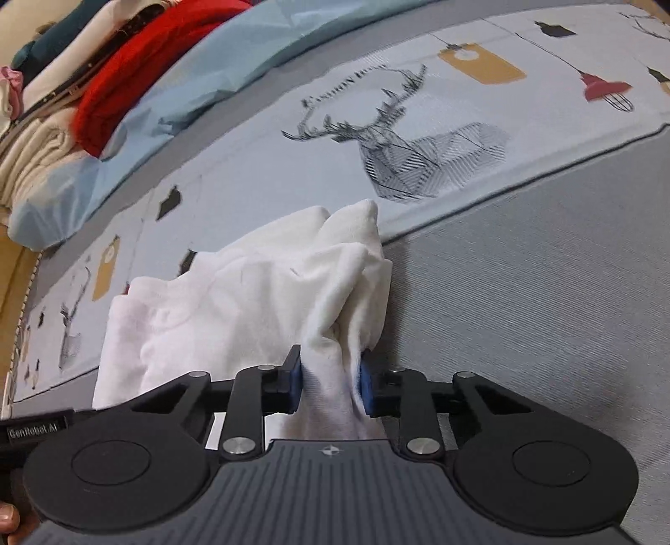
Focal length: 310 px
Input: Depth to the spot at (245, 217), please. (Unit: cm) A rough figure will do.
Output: roughly 29 cm
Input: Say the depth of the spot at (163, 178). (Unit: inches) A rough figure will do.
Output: roughly 18 in
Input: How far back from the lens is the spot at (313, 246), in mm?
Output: roughly 157 mm
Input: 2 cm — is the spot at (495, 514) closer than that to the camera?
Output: nope
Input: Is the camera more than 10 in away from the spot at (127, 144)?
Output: yep
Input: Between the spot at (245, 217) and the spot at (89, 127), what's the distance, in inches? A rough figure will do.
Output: roughly 27 in
